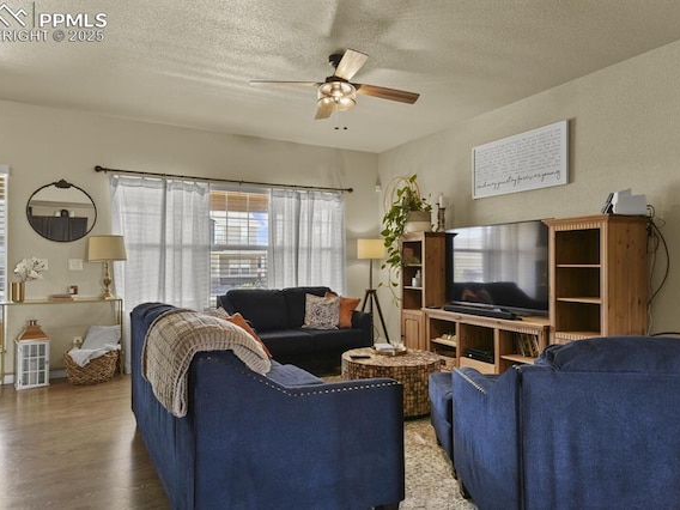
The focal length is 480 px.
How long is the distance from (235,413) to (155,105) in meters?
3.85

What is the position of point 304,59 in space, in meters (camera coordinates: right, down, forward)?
(-0.27, -1.49, 3.63)

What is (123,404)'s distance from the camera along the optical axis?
3.96 metres

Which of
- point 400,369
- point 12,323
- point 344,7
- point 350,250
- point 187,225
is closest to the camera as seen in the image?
point 344,7

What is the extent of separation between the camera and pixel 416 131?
18.8ft

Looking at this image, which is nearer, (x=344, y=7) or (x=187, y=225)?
(x=344, y=7)

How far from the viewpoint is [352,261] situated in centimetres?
666

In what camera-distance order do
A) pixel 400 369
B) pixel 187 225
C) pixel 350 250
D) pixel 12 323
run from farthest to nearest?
1. pixel 350 250
2. pixel 187 225
3. pixel 12 323
4. pixel 400 369

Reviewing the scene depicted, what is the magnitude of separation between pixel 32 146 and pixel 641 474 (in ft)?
18.1

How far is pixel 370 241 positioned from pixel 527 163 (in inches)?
87.7

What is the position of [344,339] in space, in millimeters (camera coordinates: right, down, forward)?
(44, 886, 4996)

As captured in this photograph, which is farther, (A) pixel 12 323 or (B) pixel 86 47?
(A) pixel 12 323

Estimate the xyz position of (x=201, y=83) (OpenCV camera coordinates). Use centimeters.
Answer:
(-120, -149, 413)

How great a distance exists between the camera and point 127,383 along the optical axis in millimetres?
4617

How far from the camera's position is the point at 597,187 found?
3933mm

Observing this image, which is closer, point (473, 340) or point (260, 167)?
point (473, 340)

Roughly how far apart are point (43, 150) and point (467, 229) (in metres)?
4.41

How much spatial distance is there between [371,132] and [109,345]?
374 centimetres

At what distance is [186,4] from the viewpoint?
9.41 feet

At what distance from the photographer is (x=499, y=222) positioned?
489 cm

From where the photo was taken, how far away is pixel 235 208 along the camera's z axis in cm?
588

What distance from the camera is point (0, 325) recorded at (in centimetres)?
455

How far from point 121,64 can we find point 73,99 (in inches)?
48.3
